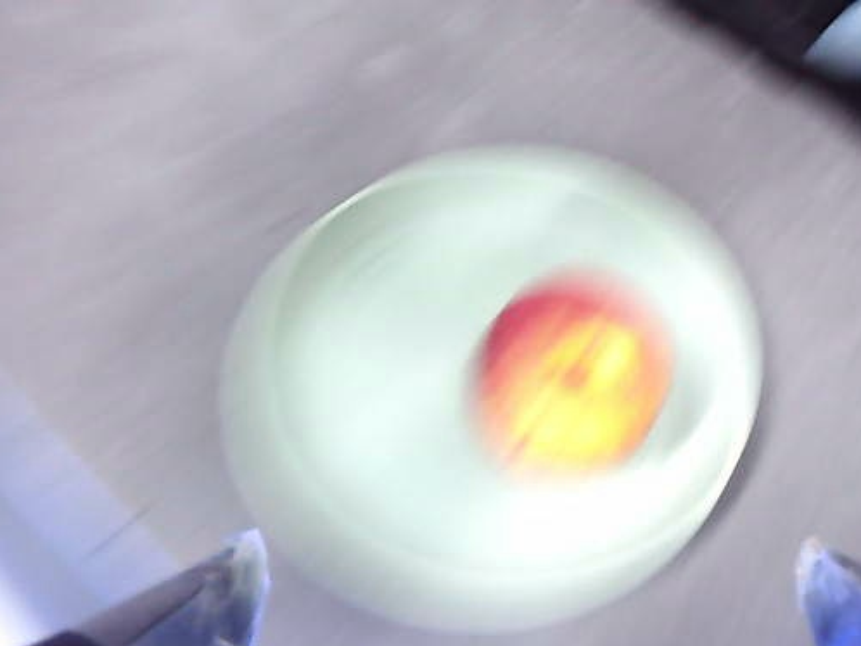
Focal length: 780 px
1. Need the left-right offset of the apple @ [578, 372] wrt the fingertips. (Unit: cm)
1.4 cm right to line up with the apple @ [578, 372].
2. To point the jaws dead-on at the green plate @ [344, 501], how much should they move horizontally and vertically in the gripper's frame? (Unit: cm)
The sideways and vertical offset from the gripper's axis to the green plate @ [344, 501] is 7.7 cm left and 7.5 cm down.
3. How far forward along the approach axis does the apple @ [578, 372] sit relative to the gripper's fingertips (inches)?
It's 5.2 in.
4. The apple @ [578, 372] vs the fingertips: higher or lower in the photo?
The apple @ [578, 372] is higher in the photo.
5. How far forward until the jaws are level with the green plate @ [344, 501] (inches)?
6.5 in.
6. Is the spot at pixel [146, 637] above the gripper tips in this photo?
No.
